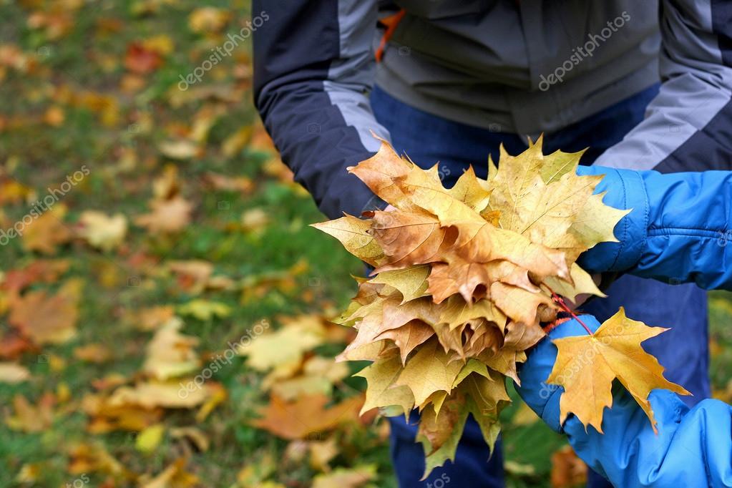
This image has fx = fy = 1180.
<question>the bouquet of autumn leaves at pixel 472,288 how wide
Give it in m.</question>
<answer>0.38</answer>
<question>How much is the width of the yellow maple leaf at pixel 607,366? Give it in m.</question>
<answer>0.14</answer>
